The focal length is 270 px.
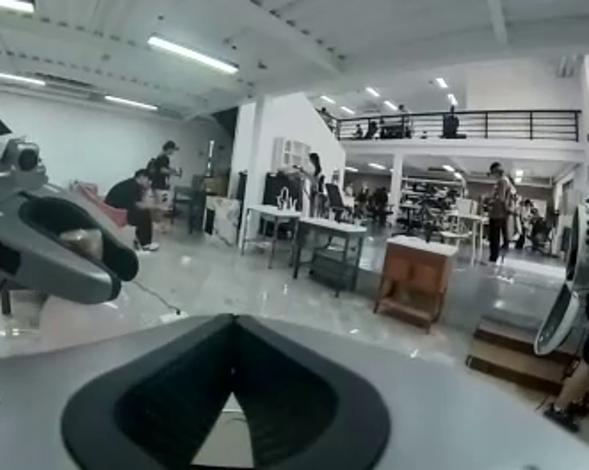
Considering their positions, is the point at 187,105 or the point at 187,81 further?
the point at 187,105

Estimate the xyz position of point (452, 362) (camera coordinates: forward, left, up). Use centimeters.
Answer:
(204.0, -127.1, -103.0)

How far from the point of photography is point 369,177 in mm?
6518

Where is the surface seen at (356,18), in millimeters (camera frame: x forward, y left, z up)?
(2193, -731, 2107)

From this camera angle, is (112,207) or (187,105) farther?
(187,105)

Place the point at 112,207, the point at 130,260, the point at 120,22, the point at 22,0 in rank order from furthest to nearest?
the point at 112,207
the point at 120,22
the point at 22,0
the point at 130,260

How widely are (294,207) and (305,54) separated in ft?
7.060

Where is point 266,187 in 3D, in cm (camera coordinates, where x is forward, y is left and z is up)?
(456.9, 47.7, 80.7)

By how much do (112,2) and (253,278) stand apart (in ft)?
11.925

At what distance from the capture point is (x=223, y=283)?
299.9 centimetres

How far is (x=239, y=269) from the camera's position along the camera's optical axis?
11.758 feet

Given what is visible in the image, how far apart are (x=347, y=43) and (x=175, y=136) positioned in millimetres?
4079

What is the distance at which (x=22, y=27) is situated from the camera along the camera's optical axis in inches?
65.53

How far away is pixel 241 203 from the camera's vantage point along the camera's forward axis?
4654 mm

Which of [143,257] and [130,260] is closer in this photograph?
[130,260]

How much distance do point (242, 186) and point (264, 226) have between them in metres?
0.944

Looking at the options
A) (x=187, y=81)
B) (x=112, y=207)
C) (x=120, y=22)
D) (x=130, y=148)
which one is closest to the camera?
(x=120, y=22)

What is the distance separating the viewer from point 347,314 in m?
2.778

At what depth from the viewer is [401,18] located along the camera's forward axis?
2.102 meters

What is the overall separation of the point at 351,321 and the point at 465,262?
278.2cm

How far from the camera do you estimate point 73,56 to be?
2872 millimetres

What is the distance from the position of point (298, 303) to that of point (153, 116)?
15.684 ft

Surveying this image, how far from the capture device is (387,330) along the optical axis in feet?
8.279
